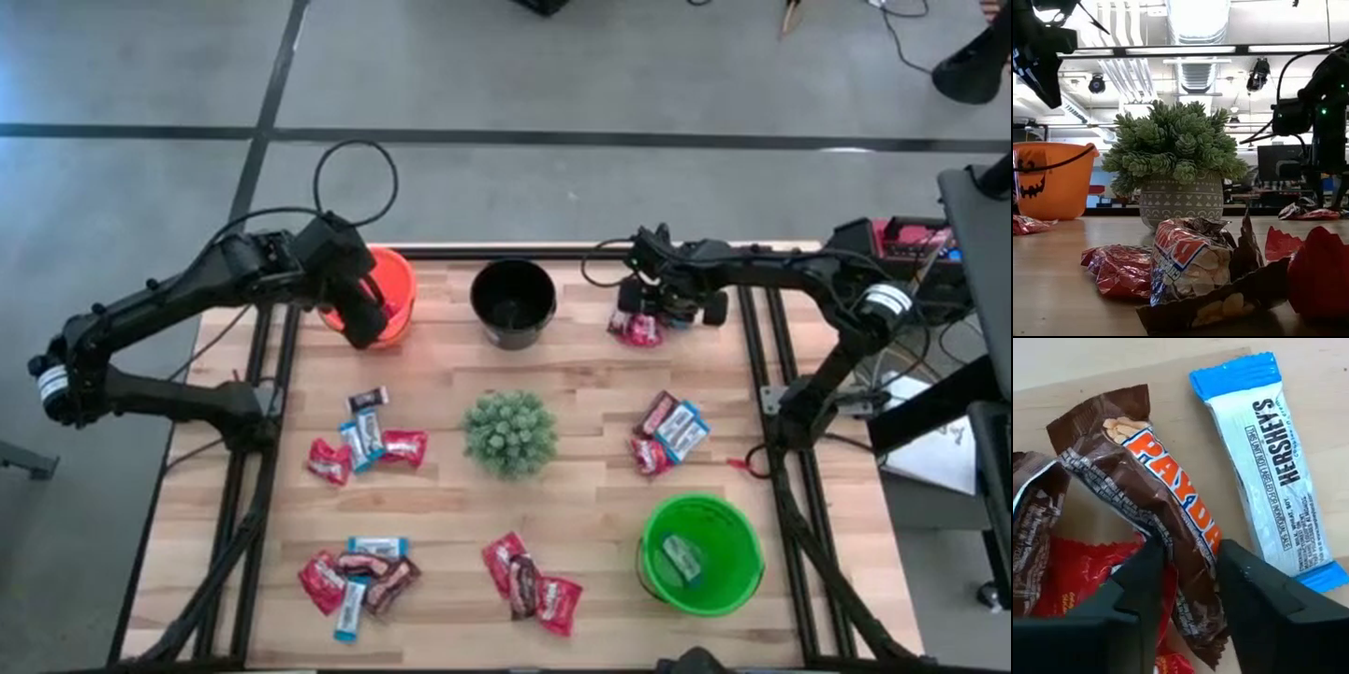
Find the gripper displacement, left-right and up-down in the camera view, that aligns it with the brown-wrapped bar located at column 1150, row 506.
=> left: 0.016 m / up: 0.024 m
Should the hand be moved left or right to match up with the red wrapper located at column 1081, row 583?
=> left
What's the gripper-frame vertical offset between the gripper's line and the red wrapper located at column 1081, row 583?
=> down: 0.008 m
